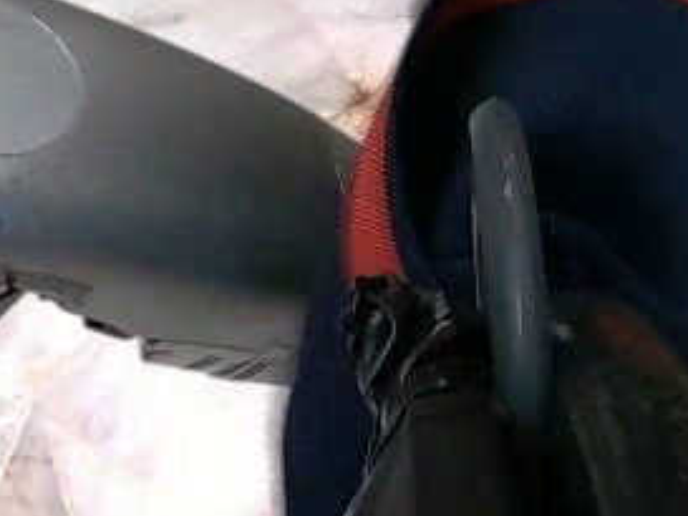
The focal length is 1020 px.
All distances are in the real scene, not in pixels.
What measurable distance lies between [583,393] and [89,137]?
0.720ft

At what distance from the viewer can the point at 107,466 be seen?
3.181 feet

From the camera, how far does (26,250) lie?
0.27 meters

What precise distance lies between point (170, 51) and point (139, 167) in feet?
0.14

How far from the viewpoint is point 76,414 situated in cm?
101.2

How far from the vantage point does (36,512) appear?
96.9 cm

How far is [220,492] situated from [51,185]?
2.276 feet

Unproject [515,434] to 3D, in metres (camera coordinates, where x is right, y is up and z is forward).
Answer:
(0.013, -0.013, 0.074)

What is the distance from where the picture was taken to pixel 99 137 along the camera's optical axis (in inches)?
10.77

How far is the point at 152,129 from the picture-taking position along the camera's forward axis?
28.3cm

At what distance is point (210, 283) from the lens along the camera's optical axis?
11.76 inches

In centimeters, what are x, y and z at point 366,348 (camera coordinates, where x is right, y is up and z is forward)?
(0.2, -0.9, 10.2)

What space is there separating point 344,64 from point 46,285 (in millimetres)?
864

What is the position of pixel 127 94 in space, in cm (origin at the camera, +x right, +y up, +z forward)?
(-5.7, 4.2, 28.3)

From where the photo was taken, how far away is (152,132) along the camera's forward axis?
28.3 cm

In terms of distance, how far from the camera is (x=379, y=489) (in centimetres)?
7.0
